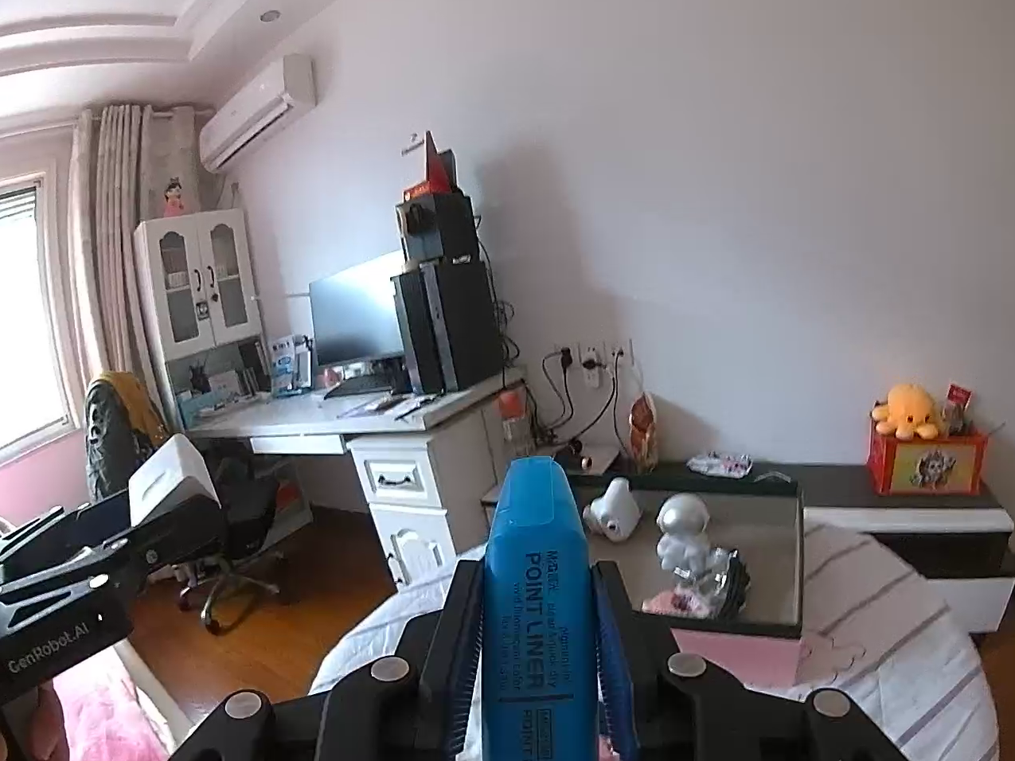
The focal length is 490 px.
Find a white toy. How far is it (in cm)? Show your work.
Position in the image: (615, 509)
Endpoints: (596, 533), (633, 495)
Apparent span = sqrt((633 - 596)**2 + (533 - 495)**2) = 53 px
Physical span ~ 5.6 cm
Distance from the camera = focal length * physical span / apparent span = 490 * 5.6 / 53 = 51.8 cm
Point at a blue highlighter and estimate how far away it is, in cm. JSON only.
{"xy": [540, 649], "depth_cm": 9.0}
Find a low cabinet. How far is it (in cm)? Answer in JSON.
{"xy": [926, 521], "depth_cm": 86.1}
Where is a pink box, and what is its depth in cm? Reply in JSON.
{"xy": [735, 653], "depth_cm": 29.5}
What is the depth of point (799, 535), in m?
0.38
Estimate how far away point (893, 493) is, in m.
1.00
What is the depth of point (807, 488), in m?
1.13
